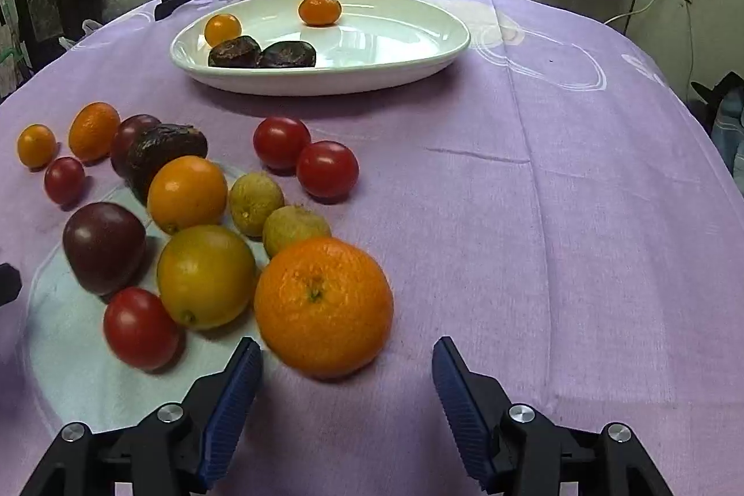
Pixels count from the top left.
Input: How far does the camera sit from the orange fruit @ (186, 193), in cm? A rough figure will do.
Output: The camera is 14 centimeters from the orange fruit @ (186, 193).
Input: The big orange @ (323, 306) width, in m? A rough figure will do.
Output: Roughly 0.04 meters.
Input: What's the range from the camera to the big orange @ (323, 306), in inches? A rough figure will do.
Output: I'd estimate 4 inches.
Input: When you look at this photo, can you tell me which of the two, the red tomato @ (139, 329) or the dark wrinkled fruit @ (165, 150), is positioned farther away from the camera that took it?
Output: Farther: the dark wrinkled fruit
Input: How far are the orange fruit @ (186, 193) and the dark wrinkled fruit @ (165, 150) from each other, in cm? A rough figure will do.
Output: That's roughly 3 centimeters.
